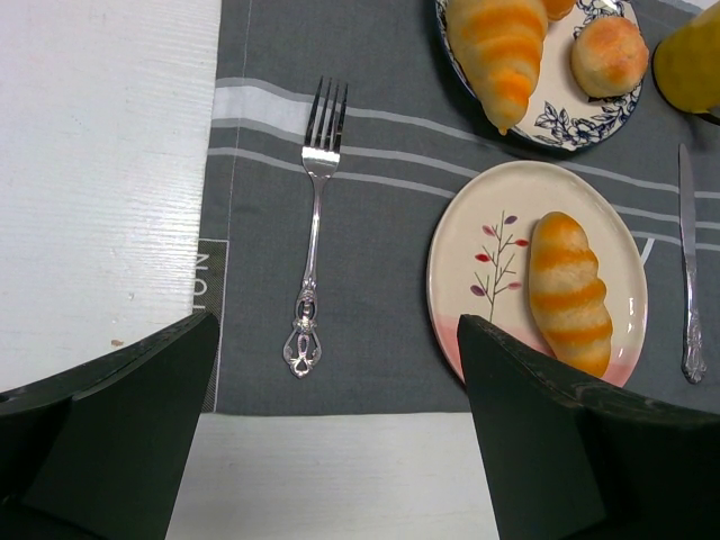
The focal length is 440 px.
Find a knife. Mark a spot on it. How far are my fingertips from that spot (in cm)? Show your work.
Where the fingertips would meet: at (335, 324), depth ~ 14.9 cm
Knife: at (693, 365), depth ~ 40.1 cm
Ahead = object depth - fingertip depth = 40.1 - 14.9 = 25.2 cm
Right of the fingertips ~ 31.9 cm
Down from the fingertips ~ 6.7 cm
Distance = sqrt(ahead**2 + right**2 + down**2) = sqrt(25.2**2 + 31.9**2 + 6.7**2) = 41.2 cm
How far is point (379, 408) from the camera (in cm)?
30.8
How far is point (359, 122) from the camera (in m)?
0.327
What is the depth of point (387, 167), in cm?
33.0
